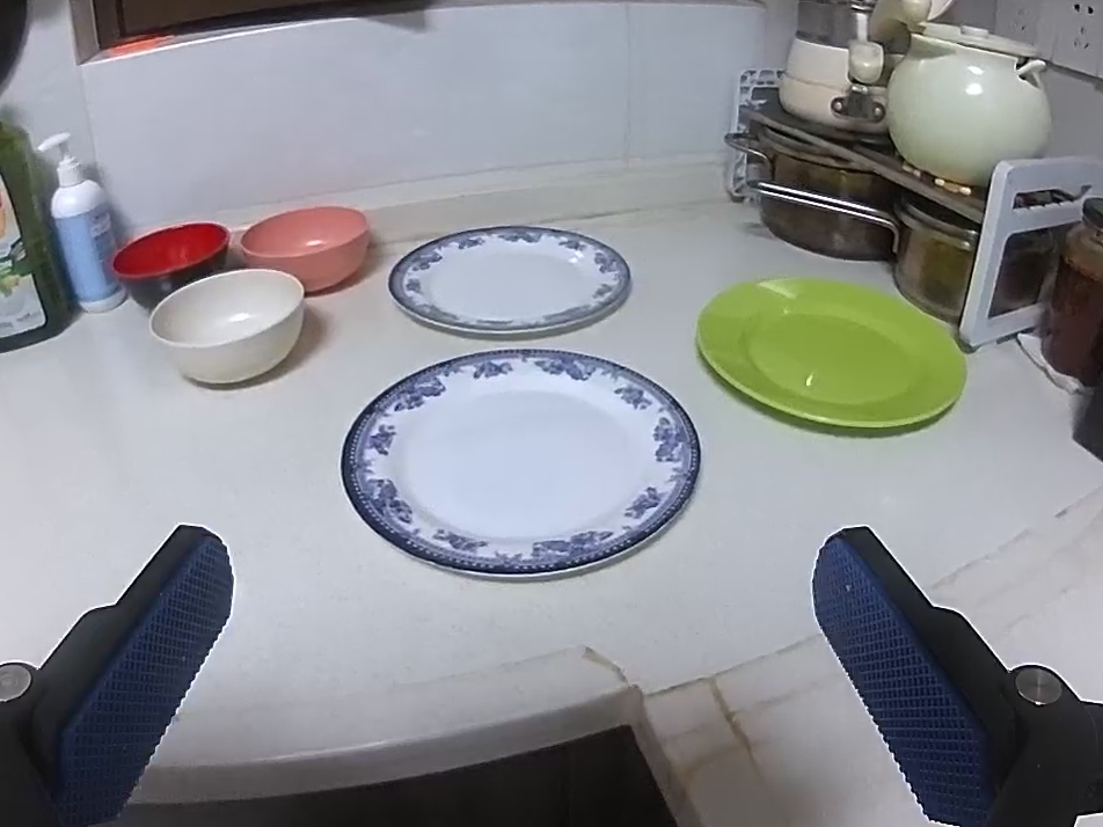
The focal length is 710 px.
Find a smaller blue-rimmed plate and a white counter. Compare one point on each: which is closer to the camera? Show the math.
Smaller blue-rimmed plate: pixel (509, 279), depth ~ 61.1 cm
White counter: pixel (97, 488), depth ~ 37.7 cm
Depths: 37.7 < 61.1
Closer to the camera: white counter
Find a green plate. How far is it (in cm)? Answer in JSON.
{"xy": [832, 351], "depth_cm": 48.8}
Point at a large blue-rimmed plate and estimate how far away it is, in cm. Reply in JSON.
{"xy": [521, 461], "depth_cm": 40.0}
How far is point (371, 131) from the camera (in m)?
0.651
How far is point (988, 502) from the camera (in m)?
0.340
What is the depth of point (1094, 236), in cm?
39.5
